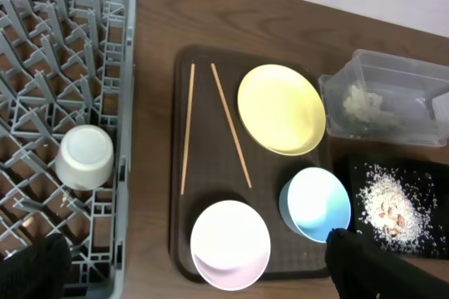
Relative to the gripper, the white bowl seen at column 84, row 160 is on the left.
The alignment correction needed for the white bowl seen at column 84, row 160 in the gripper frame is 0.12 m left and 0.07 m down.
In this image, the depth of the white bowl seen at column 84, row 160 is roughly 0.30 m.
